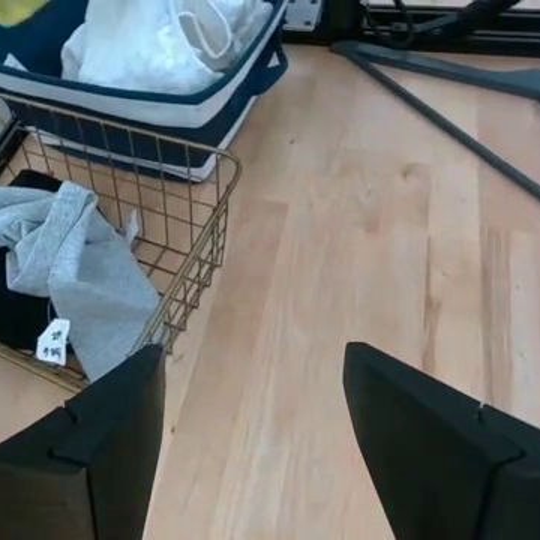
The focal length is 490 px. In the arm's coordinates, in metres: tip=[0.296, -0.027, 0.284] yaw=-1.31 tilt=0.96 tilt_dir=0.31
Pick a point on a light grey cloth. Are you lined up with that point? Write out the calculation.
Light grey cloth: at (71, 260)
Where the gripper would land, going straight down: (248, 533)
Offset right in the image ≈ -0.125 m
Offset up in the image ≈ 0.171 m
Image right, in the arm's axes = (cos(yaw), sin(yaw)) = (cos(-1.31), sin(-1.31)) = (0.258, -0.966)
Image up, in the arm's axes = (-sin(yaw), cos(yaw)) = (0.966, 0.258)
Move = offset right * image right + offset up * image up = -0.125 * (0.258, -0.966) + 0.171 * (0.966, 0.258) = (0.133, 0.165) m
Goal = tip + move = (0.296, -0.027) + (0.133, 0.165) = (0.429, 0.138) m
Length of the move = sqrt(0.133^2 + 0.165^2) = 0.212 m
Lined up (within 0.02 m)? 0.212 >= 0.02, so no
